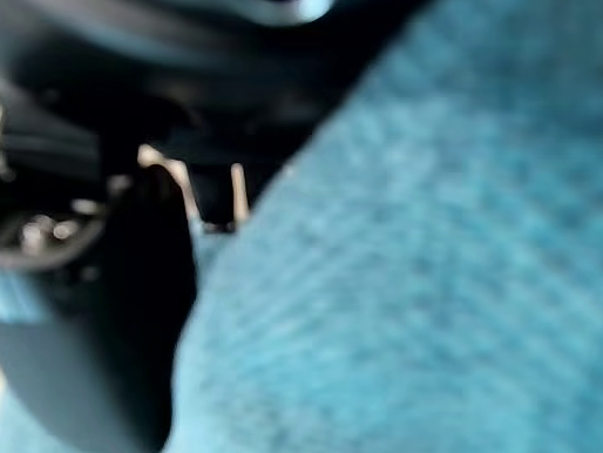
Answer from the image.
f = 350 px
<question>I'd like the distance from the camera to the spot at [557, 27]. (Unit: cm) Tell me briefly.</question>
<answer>Seen from the camera, the spot at [557, 27] lies at a depth of 4.2 centimetres.</answer>
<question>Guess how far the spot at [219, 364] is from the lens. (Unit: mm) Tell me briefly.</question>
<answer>Looking through the camera, the spot at [219, 364] is about 60 millimetres away.</answer>
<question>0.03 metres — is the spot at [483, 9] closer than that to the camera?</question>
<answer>no</answer>
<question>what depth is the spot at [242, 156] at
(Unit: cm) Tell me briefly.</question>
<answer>From the lens, the spot at [242, 156] is about 6.7 centimetres away.</answer>
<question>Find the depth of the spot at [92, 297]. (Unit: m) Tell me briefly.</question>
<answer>Seen from the camera, the spot at [92, 297] lies at a depth of 0.053 metres.</answer>
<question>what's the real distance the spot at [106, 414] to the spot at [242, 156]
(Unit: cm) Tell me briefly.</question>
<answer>distance from the spot at [106, 414] to the spot at [242, 156] is roughly 5.2 centimetres</answer>
